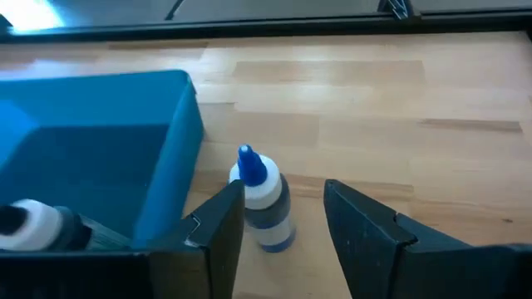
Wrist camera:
What lateral correction lines the TCP up with the blue bottle? -> Left: 1.5 centimeters
Question for the scene: gripper goes 7 centimeters ahead in its facing direction — is the blue bottle still beyond it? (yes/no) -> No
